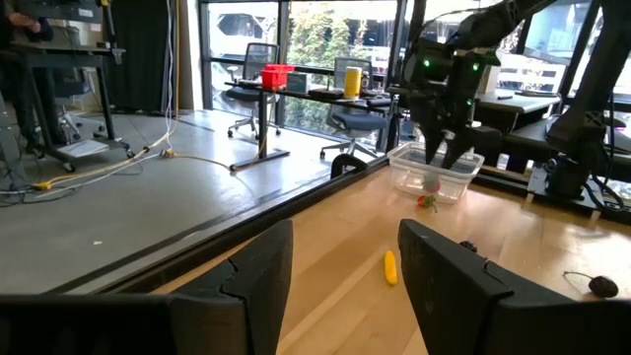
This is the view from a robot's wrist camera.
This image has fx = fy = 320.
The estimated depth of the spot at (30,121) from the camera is 2.87 m.
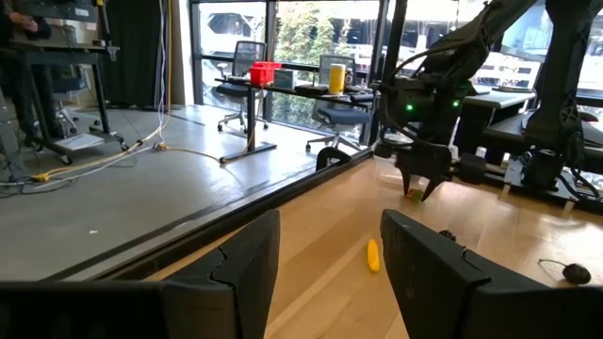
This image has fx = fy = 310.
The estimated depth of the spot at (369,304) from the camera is 0.33 m.
